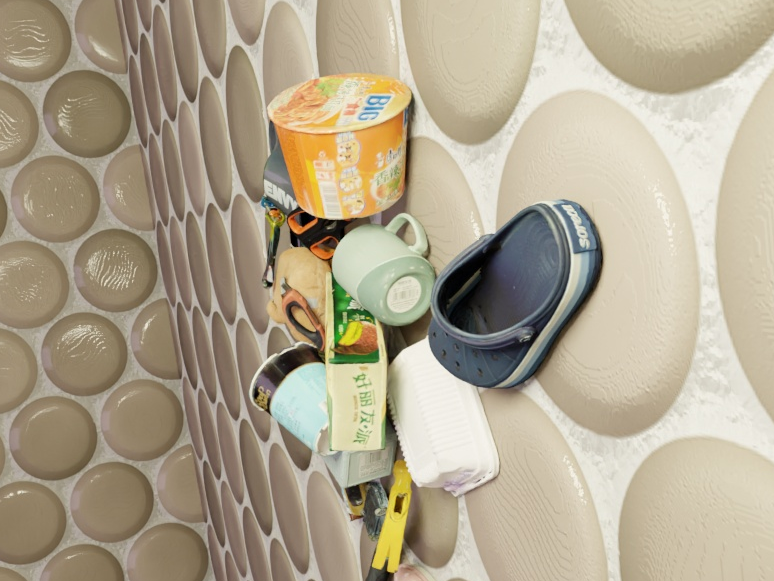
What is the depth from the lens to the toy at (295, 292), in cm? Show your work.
Edge pixels: (303, 247), (294, 339)
Actual span parallel to the image plane ≈ 13.4 cm
Span in the image = √((303 − 294)² + (339 − 247)²) = 92 px
Focal length ≈ 920 px
Depth = focal length × actual span ÷ span in the image = 920 × 13.4 ÷ 92 = 134.0 cm
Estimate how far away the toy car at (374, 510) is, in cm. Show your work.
Edge pixels: (377, 480), (372, 539)
Actual span parallel to the image plane ≈ 8.2 cm
Span in the image = √((377 − 372)² + (539 − 480)²) = 59 px
Depth = focal length × actual span ÷ span in the image = 920 × 8.2 ÷ 59 = 127.9 cm
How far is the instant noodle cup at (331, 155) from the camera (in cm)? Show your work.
Edge pixels: (340, 74), (340, 219)
Actual span parallel to the image plane ≈ 15.6 cm
Span in the image = 219 − 74 = 145 px
Depth = focal length × actual span ÷ span in the image = 920 × 15.6 ÷ 145 = 99.0 cm
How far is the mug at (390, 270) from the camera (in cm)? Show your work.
Edge pixels: (400, 213), (400, 327)
Actual span parallel to the image plane ≈ 12.4 cm
Span in the image = 327 − 213 = 114 px
Depth = focal length × actual span ÷ span in the image = 920 × 12.4 ÷ 114 = 100.1 cm
